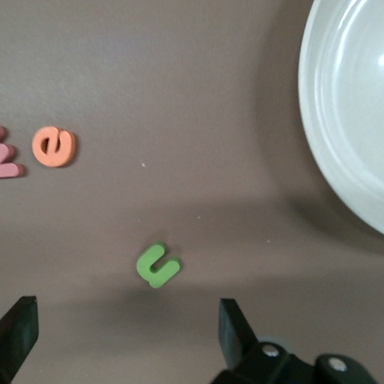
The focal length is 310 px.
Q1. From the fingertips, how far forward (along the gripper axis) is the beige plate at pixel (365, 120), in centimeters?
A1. 2.2

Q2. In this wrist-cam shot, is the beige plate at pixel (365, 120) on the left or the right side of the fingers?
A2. right

